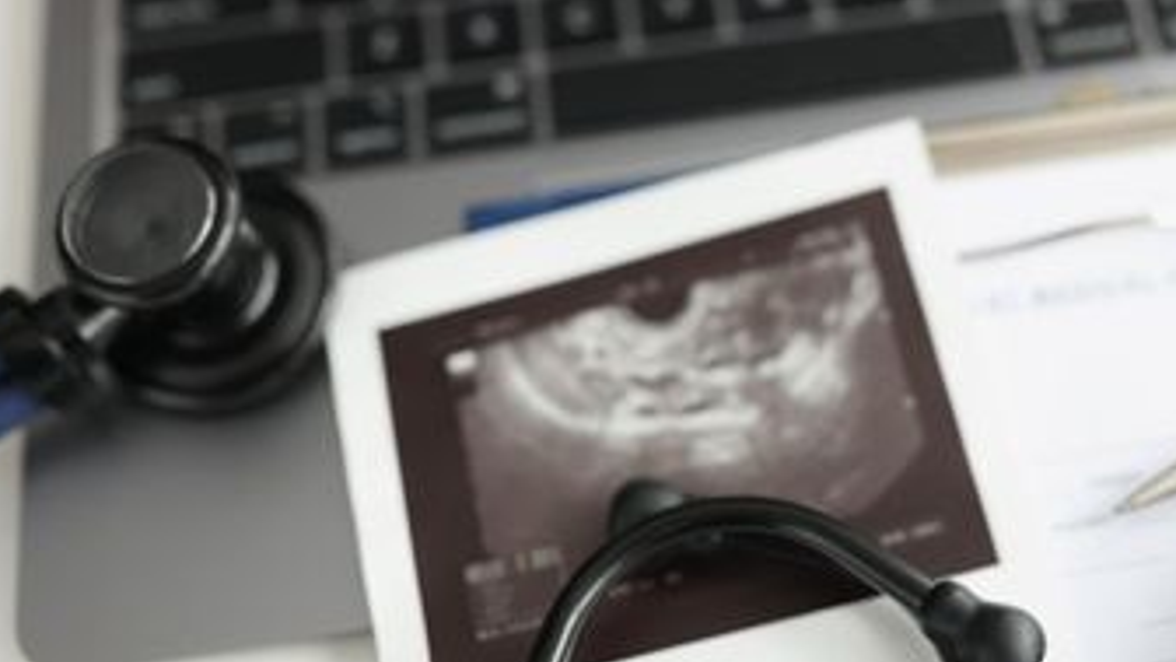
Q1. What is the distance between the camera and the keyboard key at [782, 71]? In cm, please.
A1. Around 49.9 centimetres

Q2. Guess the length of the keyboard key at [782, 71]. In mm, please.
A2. Around 90 millimetres

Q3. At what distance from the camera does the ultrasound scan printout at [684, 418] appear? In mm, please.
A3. Around 473 millimetres

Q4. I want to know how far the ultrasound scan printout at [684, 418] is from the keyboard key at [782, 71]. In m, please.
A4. Around 0.074 metres

